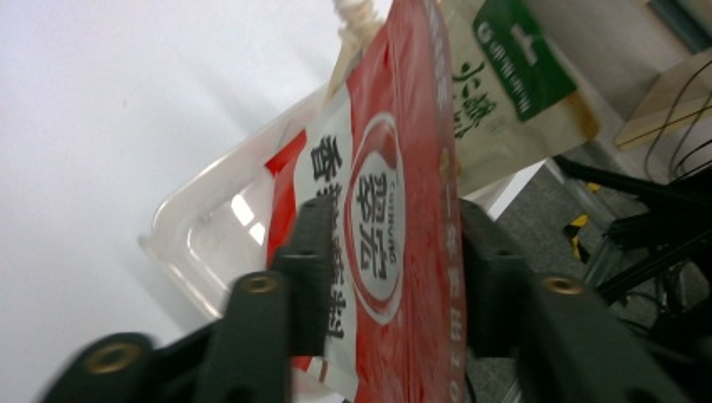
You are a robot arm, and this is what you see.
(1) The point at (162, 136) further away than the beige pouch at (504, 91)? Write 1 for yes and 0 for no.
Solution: 1
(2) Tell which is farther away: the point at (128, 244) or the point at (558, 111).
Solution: the point at (128, 244)
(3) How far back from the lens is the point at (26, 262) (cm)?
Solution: around 22.9 cm
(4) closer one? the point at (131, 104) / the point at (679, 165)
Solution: the point at (131, 104)
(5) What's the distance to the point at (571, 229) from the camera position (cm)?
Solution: around 118.9 cm
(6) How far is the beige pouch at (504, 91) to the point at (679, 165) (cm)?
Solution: around 151.7 cm
